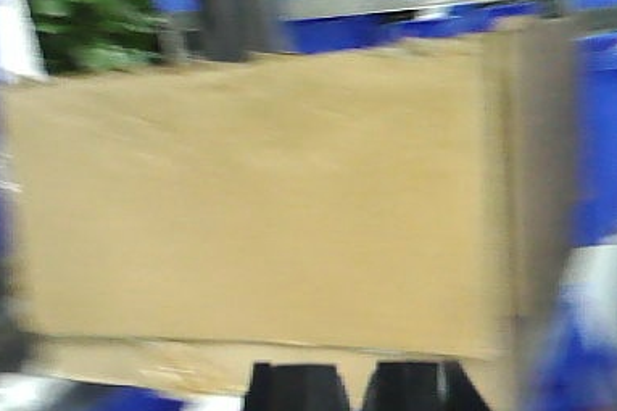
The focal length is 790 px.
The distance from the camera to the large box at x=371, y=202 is 40.7 centimeters.
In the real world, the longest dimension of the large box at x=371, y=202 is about 40.4 centimeters.
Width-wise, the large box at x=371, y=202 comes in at 15.8 centimeters.
